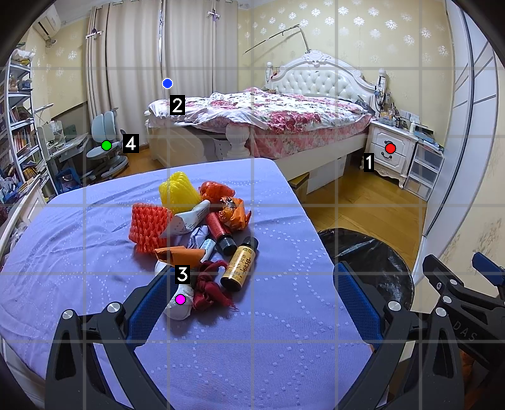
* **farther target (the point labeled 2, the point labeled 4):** The point labeled 2
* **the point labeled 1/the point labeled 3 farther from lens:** The point labeled 1
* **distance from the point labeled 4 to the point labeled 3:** 2.485 m
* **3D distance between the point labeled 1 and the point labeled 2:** 2.956 m
